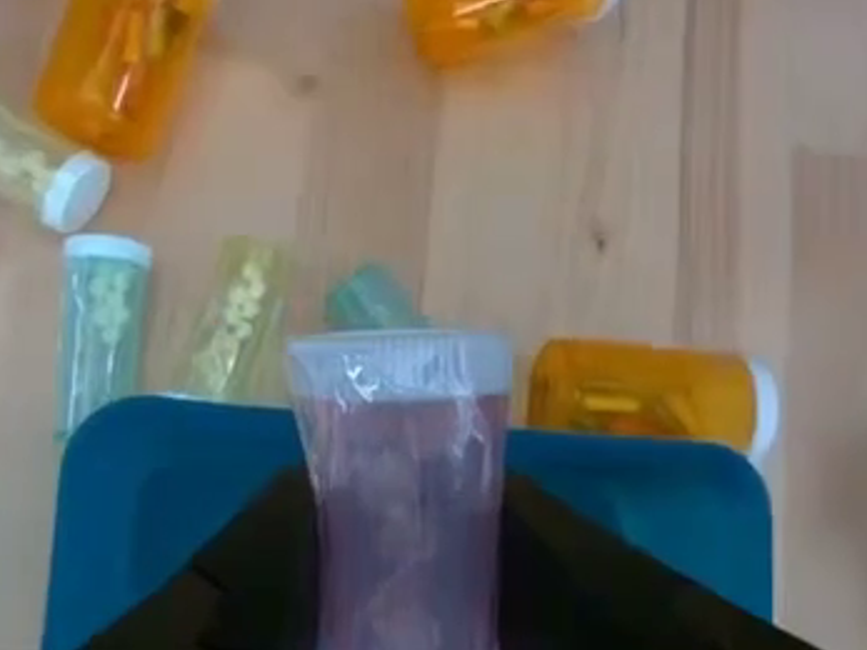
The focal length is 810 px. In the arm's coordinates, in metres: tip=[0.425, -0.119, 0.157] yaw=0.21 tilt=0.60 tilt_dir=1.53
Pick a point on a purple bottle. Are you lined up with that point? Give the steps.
Purple bottle: at (403, 538)
Spot straight below the gripper: (414, 514)
Error right in the picture ~ -0.006 m
Error up in the picture ~ -0.003 m
Picture right, in the arm's axes = (cos(yaw), sin(yaw)) = (cos(0.21), sin(0.21)) = (0.978, 0.208)
Picture up, in the arm's axes = (-sin(yaw), cos(yaw)) = (-0.208, 0.978)
Move = error right * picture right + error up * picture up = -0.006 * (0.978, 0.208) + (-0.003) * (-0.208, 0.978) = (-0.005, -0.004) m
New position = tip + move = (0.425, -0.119) + (-0.005, -0.004) = (0.420, -0.123) m
Distance to move = sqrt((-0.005)**2 + (-0.004)**2) = 0.006 m
Lined up (within 0.02 m)? 0.006 < 0.02, so yes
